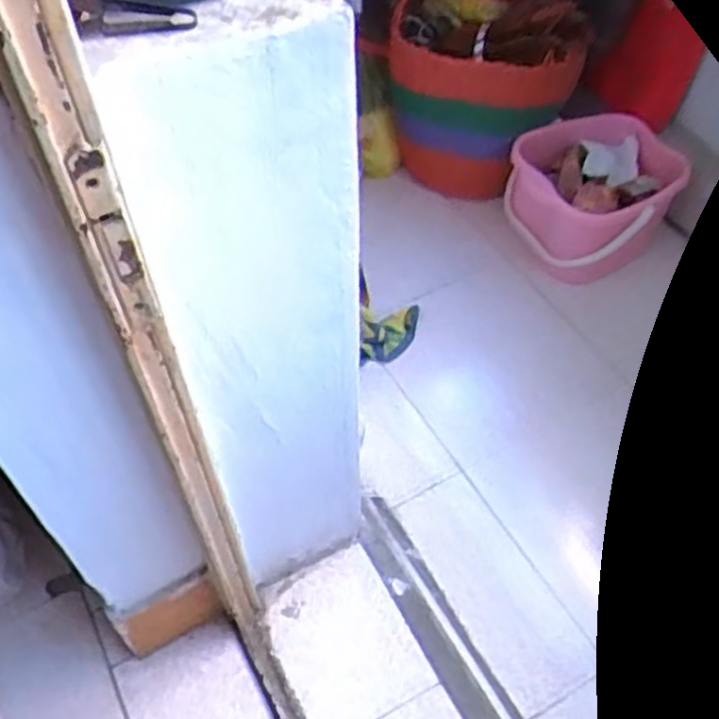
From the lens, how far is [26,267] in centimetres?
57.2

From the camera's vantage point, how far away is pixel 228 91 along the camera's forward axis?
0.547m

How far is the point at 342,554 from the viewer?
1.225 meters

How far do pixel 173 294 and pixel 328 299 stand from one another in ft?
0.511

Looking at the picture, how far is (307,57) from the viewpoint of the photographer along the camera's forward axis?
55.5 cm

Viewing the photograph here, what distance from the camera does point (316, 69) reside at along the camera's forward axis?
57.0 centimetres

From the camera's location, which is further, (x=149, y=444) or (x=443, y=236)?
(x=443, y=236)

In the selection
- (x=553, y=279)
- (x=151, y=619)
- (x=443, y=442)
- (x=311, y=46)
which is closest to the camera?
(x=311, y=46)

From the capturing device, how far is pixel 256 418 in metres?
0.863

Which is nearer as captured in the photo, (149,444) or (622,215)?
(149,444)

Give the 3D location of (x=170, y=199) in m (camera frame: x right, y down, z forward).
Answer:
(-0.154, -0.130, 0.619)

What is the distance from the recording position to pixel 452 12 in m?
1.599

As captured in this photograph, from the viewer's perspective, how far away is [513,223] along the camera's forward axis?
64.83 inches

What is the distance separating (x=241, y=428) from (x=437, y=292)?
81.3 cm

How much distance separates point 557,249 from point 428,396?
428mm

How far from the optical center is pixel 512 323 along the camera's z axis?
1.567 metres

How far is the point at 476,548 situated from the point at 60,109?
3.446 ft

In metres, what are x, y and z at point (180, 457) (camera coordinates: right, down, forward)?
(-0.174, 0.095, 0.741)

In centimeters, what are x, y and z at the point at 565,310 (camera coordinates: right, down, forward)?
(42.5, -10.0, 156.7)

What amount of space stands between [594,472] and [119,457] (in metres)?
1.029

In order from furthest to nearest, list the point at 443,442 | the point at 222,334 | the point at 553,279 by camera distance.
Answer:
the point at 553,279, the point at 443,442, the point at 222,334

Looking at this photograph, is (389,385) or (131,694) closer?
(131,694)

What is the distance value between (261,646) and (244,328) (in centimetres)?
59.8
